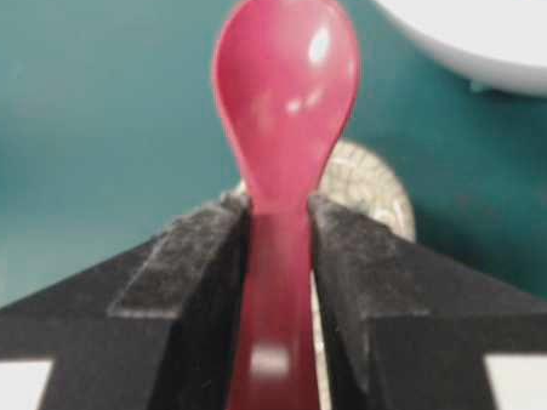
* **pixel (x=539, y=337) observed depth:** 85 mm
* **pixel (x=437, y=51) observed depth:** 239 mm
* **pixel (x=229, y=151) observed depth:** 306 mm
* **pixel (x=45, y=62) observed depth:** 348 mm
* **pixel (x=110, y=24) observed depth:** 352 mm
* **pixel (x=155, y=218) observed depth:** 298 mm
